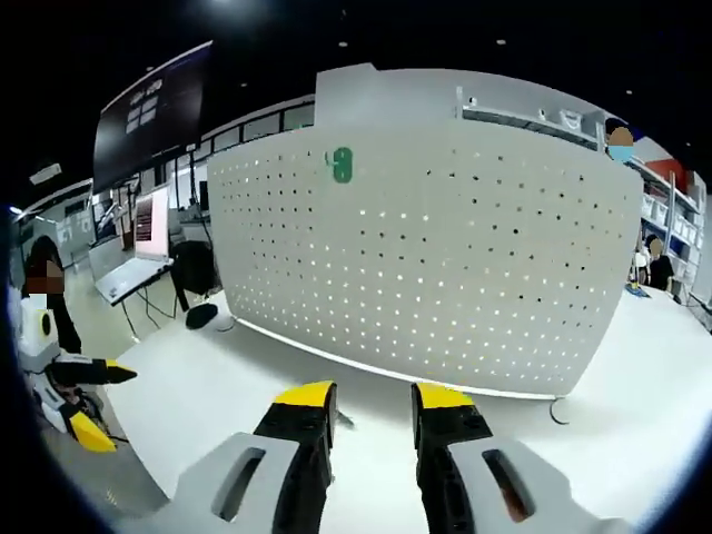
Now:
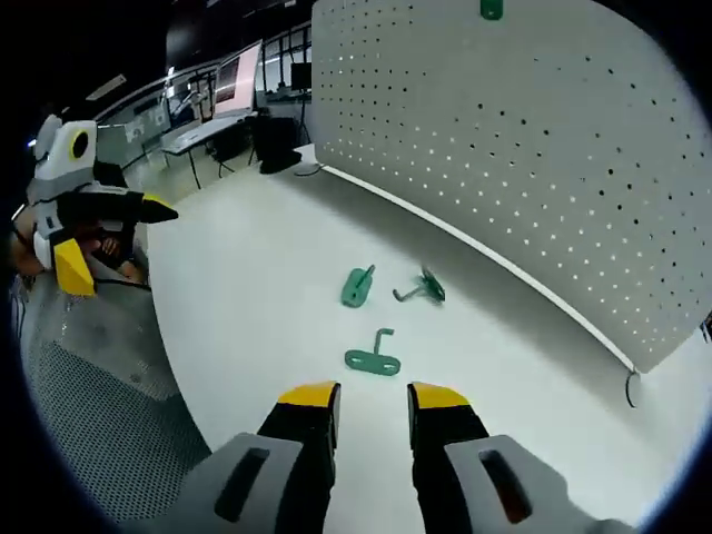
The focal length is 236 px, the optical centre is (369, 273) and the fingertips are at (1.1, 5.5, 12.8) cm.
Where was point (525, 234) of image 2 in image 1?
[426, 345]
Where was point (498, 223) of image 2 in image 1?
[401, 343]
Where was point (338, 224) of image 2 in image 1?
[261, 377]
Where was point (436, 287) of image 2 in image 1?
[345, 417]
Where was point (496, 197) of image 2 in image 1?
[393, 324]
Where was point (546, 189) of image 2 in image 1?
[431, 308]
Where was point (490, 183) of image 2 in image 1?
[383, 314]
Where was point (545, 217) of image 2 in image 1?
[436, 328]
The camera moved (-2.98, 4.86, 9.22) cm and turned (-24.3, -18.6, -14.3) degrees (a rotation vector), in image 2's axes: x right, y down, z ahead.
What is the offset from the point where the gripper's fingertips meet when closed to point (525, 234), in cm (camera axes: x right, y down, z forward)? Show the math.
Match in image 1: (426, 345)
Lens distortion: too large to triangulate
Depth ~ 23.1 cm
Right of the camera ~ 18.3 cm
Down from the camera ~ -4.6 cm
Offset = (right, down, depth) - fingertips = (18.3, -4.6, 23.1) - (1.1, 5.5, 12.8) = (17.2, -10.1, 10.3) cm
Between the fingers? no
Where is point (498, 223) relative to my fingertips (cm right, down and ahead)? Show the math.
Match in image 1: (401, 343)
Lens distortion: too large to triangulate
Depth ~ 25.1 cm
Right of the camera ~ 15.7 cm
Down from the camera ~ -6.1 cm
Offset = (right, down, depth) - fingertips = (15.7, -6.1, 25.1) - (1.1, 5.5, 12.8) = (14.6, -11.6, 12.3) cm
Between the fingers? no
